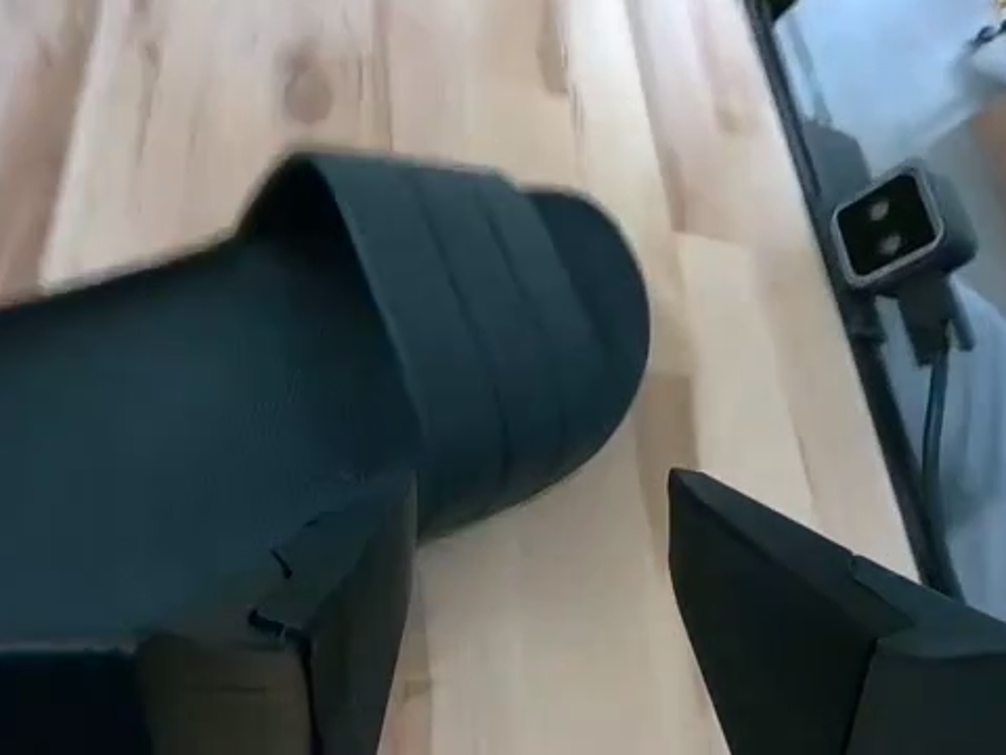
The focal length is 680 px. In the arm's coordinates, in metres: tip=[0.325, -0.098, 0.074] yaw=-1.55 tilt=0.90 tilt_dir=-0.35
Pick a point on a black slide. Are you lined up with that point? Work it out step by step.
Black slide: at (147, 460)
Where the gripper would land if lowered straight down: (374, 602)
Error right in the picture ~ -0.065 m
Error up in the picture ~ 0.023 m
Picture right, in the arm's axes = (cos(yaw), sin(yaw)) = (cos(-1.55), sin(-1.55)) = (0.021, -1.000)
Picture up, in the arm's axes = (-sin(yaw), cos(yaw)) = (1.000, 0.021)
Move = error right * picture right + error up * picture up = -0.065 * (0.021, -1.000) + 0.023 * (1.000, 0.021) = (0.022, 0.065) m
New position = tip + move = (0.325, -0.098) + (0.022, 0.065) = (0.347, -0.033) m
Distance to move = sqrt(0.022**2 + 0.065**2) = 0.069 m
Lined up (within 0.02 m)? 0.069 >= 0.02, so no
